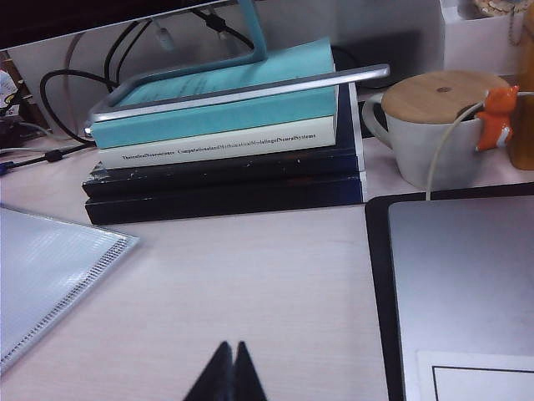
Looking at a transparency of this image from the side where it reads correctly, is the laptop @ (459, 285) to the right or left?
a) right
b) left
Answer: a
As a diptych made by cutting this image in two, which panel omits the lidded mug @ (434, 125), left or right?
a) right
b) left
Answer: b
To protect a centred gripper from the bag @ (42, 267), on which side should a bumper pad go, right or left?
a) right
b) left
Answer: b
